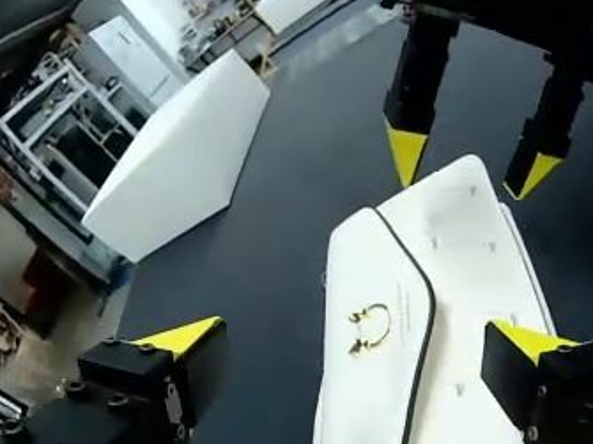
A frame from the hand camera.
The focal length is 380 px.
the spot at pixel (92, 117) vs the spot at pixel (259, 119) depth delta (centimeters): 287.0
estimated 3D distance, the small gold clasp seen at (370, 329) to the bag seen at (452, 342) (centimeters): 5.2
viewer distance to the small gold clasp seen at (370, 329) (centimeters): 20.6
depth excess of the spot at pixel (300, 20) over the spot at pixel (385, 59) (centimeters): 78.8
